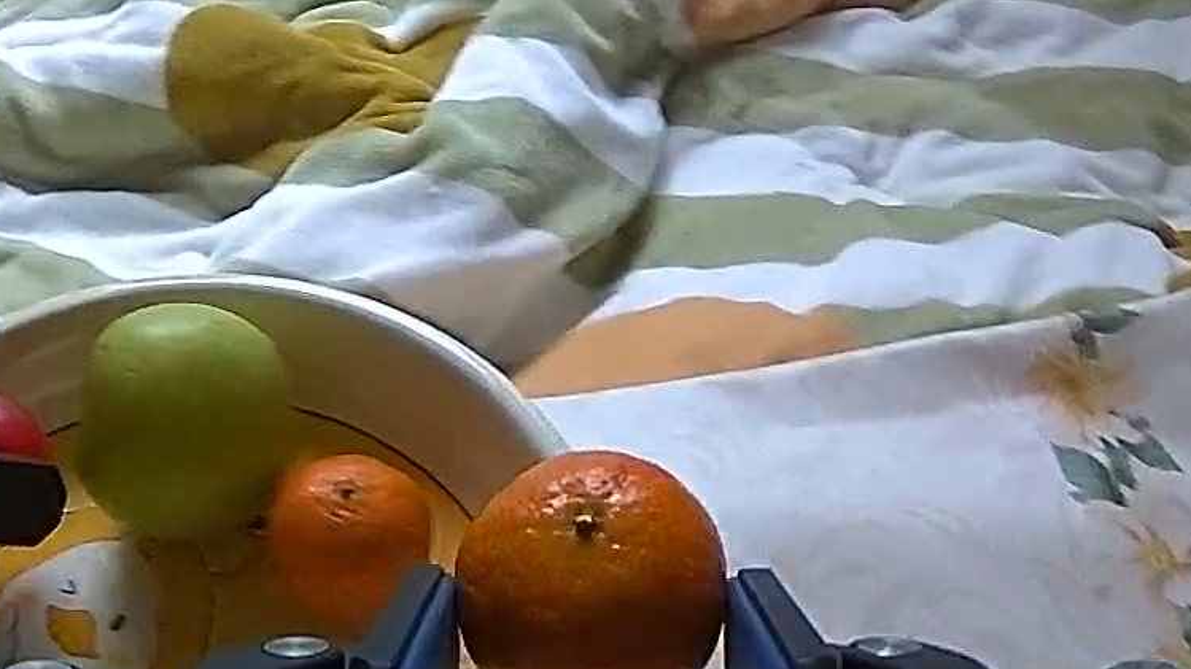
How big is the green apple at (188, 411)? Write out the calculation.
True size ≈ 5.1 cm
Opposite edges: (170, 540), (204, 305)
Size in the image = √((204 − 170)² + (540 − 305)²) = 237 px
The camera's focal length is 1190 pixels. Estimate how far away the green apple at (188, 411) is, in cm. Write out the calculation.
Depth = focal length × true size / size in the image = 1190 × 5.1 / 237 = 25.6 cm
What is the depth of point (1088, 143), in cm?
65.6
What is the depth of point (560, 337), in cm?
53.9
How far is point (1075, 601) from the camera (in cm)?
25.6
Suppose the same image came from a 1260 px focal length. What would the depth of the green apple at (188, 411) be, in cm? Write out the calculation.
Depth = focal length × true size / size in the image = 1260 × 5.1 / 237 = 27.1 cm
